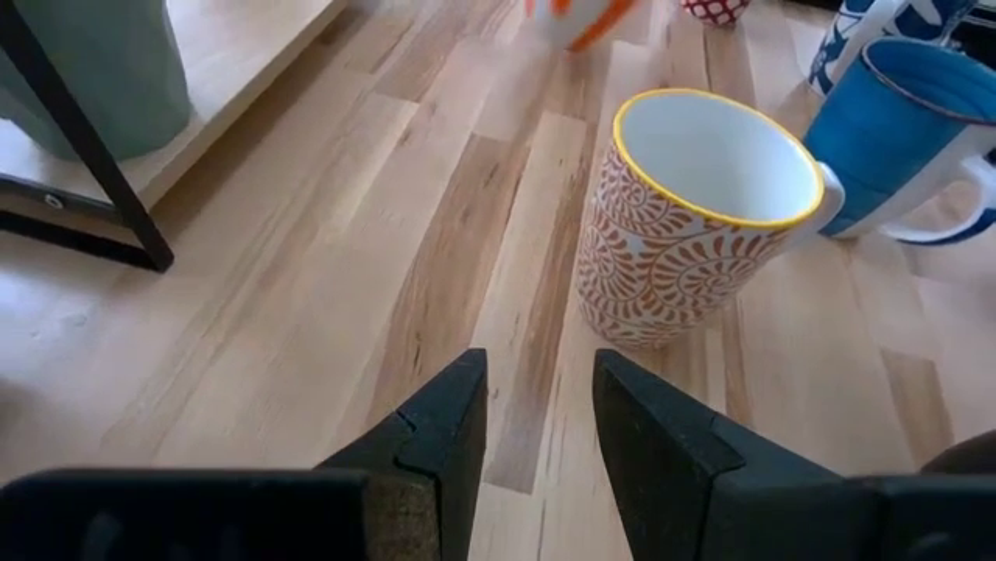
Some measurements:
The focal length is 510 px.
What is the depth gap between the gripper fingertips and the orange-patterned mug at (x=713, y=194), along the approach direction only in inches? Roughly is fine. 6 inches
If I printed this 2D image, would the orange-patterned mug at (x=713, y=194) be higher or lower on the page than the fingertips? Higher
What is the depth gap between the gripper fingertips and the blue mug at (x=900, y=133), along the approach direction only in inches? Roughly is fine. 7 inches
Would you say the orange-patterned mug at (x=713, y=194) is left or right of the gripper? Right
